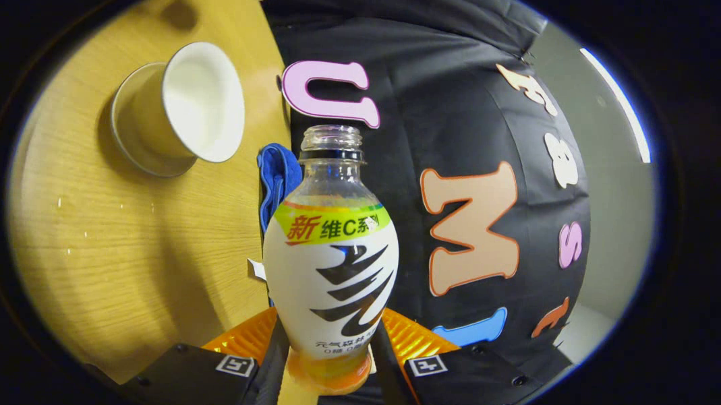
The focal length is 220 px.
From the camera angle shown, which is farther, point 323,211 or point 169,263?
point 169,263

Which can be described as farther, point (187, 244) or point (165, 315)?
point (187, 244)

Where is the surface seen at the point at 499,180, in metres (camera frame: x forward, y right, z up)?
(0.590, 0.450, 0.082)

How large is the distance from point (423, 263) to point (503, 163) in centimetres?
46.6

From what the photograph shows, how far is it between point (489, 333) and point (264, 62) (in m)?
1.34

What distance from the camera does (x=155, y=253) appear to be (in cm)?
11.6

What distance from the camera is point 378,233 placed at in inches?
3.34

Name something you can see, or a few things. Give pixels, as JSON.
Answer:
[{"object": "water bottle", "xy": [331, 265]}]

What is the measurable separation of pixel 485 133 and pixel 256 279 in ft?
2.74

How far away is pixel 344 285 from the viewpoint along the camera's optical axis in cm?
7.5

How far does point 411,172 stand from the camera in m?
0.63

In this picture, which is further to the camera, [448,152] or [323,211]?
[448,152]

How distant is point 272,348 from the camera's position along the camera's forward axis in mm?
72

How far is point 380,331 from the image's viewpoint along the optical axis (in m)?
0.10

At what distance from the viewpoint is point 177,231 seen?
153 mm

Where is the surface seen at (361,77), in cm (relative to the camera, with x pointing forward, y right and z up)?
(68.8, 1.8, 53.3)

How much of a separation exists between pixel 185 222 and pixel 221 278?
0.10 m

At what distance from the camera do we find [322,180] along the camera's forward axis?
0.300 feet
